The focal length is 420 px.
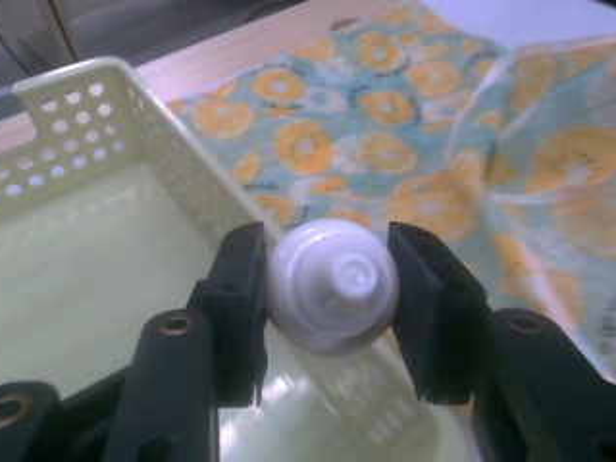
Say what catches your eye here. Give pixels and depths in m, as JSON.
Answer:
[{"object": "small white bottle", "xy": [332, 285], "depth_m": 0.085}]

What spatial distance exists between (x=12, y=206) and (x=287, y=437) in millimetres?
234

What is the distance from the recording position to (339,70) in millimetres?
394

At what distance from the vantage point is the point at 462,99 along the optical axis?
37.8 centimetres

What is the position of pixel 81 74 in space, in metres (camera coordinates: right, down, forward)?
(-0.141, -0.098, 0.252)

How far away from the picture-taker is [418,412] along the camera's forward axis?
0.492 feet

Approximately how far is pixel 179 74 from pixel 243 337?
0.403 meters

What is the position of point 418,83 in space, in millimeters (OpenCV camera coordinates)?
(101, -136, 389)

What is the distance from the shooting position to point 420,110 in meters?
0.370

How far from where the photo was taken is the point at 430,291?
6.8cm

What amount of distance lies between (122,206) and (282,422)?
0.180m

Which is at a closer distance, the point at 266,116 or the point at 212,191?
the point at 212,191

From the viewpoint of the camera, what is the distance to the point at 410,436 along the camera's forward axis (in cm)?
16.2

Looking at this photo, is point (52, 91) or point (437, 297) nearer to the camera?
point (437, 297)

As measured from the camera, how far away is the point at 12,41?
3.816 ft

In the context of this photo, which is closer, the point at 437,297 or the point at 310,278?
the point at 437,297

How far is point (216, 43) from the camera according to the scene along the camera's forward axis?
459 millimetres

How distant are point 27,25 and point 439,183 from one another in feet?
4.530
